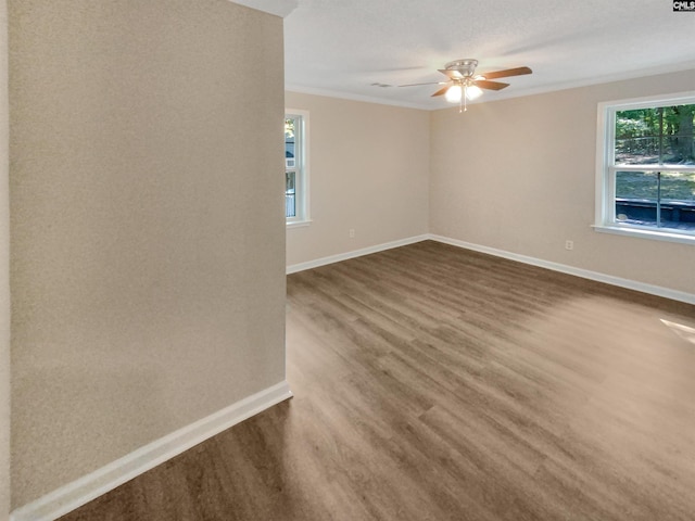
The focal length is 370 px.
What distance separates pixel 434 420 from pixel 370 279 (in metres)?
2.65

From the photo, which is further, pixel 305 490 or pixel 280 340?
pixel 280 340

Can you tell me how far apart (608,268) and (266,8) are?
15.0ft

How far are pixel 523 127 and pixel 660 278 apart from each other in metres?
2.47

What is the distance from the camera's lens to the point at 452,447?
1.89m

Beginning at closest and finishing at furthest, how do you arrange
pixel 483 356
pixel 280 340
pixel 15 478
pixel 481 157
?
pixel 15 478
pixel 280 340
pixel 483 356
pixel 481 157

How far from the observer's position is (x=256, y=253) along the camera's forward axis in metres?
2.09

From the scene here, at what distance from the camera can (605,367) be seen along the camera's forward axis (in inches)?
104

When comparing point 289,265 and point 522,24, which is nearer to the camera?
point 522,24

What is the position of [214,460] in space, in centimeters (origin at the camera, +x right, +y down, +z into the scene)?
(-65, 98, 181)

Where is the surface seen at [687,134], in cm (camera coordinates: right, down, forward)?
(346, -129, 378)

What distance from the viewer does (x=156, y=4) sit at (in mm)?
1636

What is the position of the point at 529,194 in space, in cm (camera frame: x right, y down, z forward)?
(252, -91, 516)

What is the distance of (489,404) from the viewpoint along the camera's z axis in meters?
2.24

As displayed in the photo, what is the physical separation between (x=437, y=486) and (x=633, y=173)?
14.1 feet

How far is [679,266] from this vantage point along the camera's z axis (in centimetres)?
390

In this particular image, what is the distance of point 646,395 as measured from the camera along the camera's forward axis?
7.57 ft

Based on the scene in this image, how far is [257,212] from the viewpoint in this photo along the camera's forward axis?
2066 mm

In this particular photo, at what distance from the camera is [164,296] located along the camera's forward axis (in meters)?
1.79

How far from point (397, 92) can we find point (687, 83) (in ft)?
10.0

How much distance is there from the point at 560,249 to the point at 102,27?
5154 mm

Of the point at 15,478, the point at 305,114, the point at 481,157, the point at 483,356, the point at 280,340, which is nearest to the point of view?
the point at 15,478

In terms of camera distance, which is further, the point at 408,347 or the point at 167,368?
the point at 408,347
